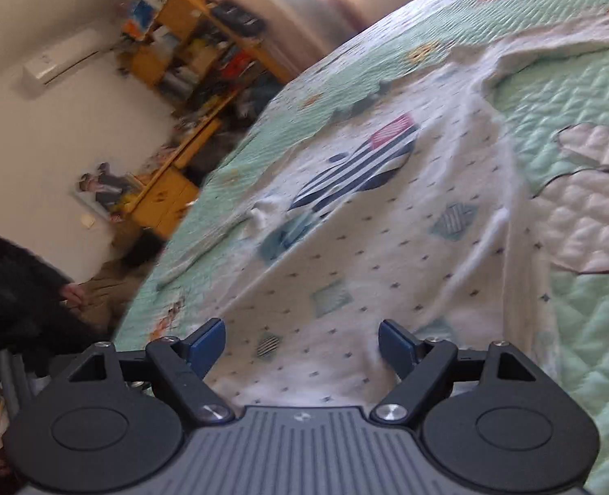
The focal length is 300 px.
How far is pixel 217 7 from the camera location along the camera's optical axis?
170.1 centimetres

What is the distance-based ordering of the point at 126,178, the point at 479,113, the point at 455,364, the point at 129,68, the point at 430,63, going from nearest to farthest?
the point at 455,364
the point at 479,113
the point at 430,63
the point at 126,178
the point at 129,68

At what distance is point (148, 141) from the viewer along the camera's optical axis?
83.77 inches

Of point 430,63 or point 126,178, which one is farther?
point 126,178

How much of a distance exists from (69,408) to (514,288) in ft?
0.51

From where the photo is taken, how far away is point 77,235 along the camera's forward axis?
157.1 cm

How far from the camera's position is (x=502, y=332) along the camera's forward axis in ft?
0.34

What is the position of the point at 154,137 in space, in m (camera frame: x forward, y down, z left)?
(2.180, -0.906, 1.230)

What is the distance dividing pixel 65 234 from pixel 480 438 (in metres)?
2.15

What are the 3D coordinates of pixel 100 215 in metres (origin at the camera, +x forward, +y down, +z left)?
(1.714, -0.221, 1.376)

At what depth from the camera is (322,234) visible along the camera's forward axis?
243 mm

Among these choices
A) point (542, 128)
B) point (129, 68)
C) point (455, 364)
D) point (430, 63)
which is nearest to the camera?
point (455, 364)

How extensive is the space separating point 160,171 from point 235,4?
1520 millimetres

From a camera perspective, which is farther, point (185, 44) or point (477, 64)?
point (185, 44)

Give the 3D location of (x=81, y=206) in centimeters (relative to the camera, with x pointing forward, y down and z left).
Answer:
(163.1, -28.1, 149.4)

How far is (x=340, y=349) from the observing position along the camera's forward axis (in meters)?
0.16

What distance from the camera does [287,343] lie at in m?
0.20

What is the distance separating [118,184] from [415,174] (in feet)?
7.07

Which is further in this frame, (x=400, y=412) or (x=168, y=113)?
(x=168, y=113)

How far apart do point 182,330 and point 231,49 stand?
2282 millimetres

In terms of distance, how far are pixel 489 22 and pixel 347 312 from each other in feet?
1.55

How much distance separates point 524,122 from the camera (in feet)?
0.50

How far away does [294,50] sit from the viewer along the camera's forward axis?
2.01 metres
